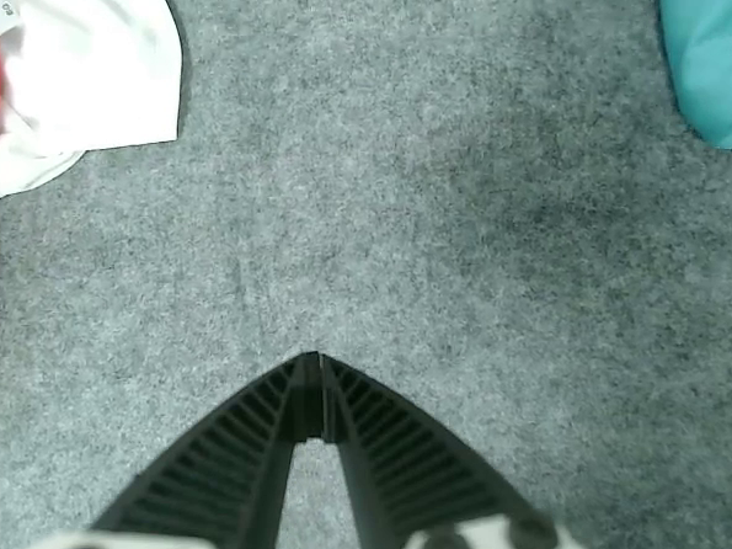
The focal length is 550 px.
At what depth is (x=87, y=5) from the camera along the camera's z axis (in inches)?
9.84

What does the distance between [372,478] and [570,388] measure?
162 millimetres

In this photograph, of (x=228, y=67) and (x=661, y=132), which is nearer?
(x=661, y=132)

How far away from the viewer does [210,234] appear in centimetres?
25.4

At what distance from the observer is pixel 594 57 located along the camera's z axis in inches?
9.18

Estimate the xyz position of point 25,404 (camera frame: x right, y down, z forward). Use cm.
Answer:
(-16.4, 6.3, 26.6)

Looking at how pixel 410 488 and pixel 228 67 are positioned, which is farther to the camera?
pixel 228 67

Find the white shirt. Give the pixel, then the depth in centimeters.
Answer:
[71,76], 24.5 centimeters

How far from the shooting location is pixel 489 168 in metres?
0.24

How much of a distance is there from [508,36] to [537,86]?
25 millimetres

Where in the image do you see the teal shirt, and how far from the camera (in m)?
(712, 64), 0.206 m

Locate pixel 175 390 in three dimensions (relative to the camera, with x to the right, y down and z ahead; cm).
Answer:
(-8.8, 5.4, 25.5)

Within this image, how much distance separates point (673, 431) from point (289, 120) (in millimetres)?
207

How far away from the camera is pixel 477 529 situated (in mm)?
79

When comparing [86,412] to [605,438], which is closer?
[605,438]

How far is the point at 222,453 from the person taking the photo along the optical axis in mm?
98

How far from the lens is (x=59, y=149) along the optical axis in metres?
0.25

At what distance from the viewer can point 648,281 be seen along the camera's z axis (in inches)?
9.01

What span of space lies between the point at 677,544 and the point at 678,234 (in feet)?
0.41
